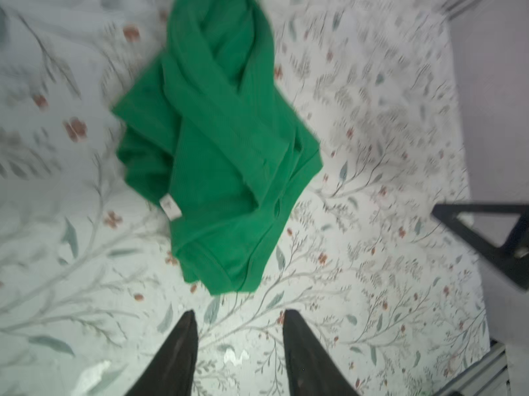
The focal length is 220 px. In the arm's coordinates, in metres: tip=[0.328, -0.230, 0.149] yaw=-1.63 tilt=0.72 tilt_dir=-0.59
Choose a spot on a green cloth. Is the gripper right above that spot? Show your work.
Green cloth: at (218, 146)
Going straight down, the gripper lands at: (187, 273)
Error right in the picture: about 0.017 m
Error up in the picture: about 0.106 m
Picture right, in the arm's axes = (cos(yaw), sin(yaw)) = (cos(-1.63), sin(-1.63)) = (-0.059, -0.998)
Picture up, in the arm's axes = (-sin(yaw), cos(yaw)) = (0.998, -0.059)
Move = error right * picture right + error up * picture up = 0.017 * (-0.059, -0.998) + 0.106 * (0.998, -0.059) = (0.105, -0.023) m
Goal = tip + move = (0.328, -0.230) + (0.105, -0.023) = (0.433, -0.253) m
Distance to move = sqrt(0.105^2 + (-0.023)^2) = 0.107 m
Lined up (within 0.02 m)? 0.107 >= 0.02, so no
